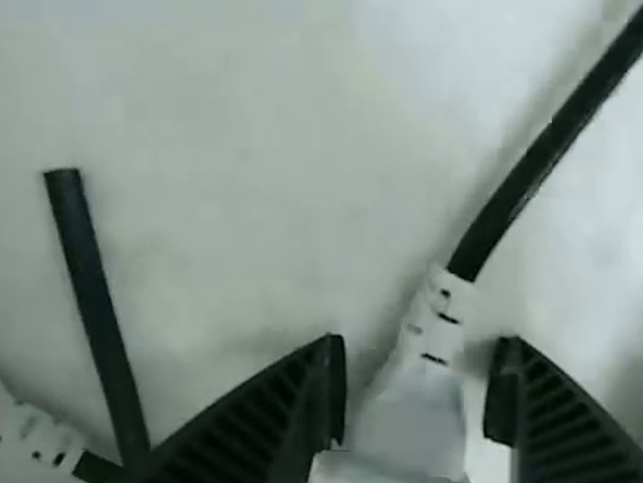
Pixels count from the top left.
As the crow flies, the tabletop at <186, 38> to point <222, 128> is 13 millimeters.
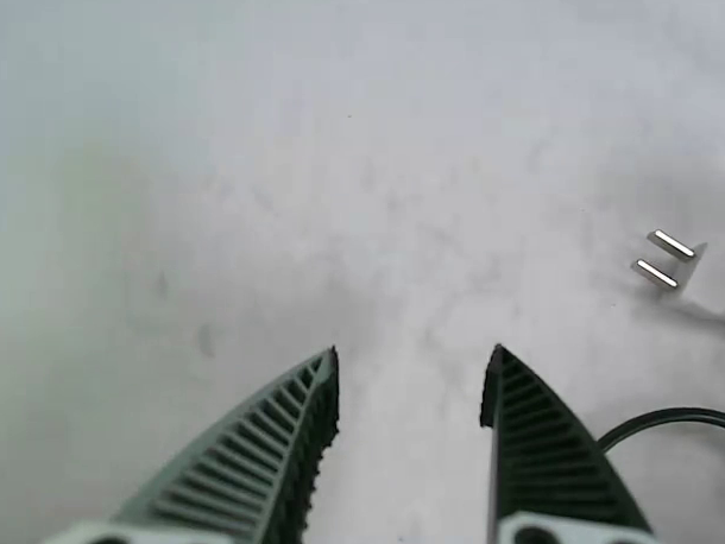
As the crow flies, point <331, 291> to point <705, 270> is 128 millimeters.
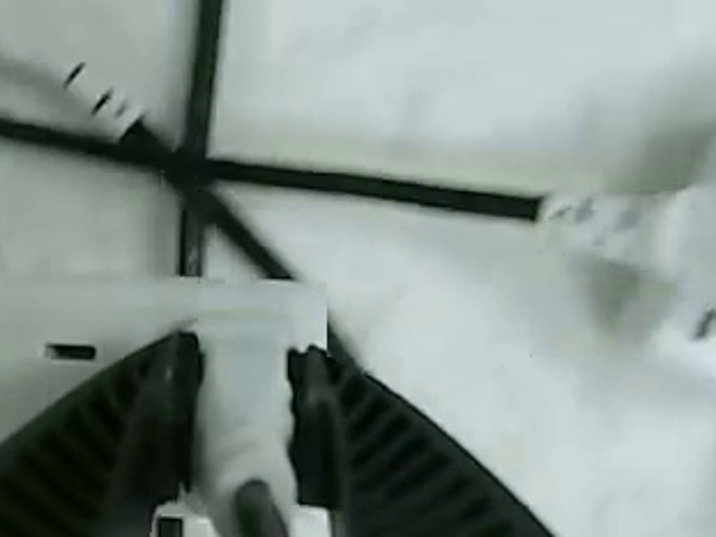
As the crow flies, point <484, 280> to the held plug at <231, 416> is 76 millimeters.
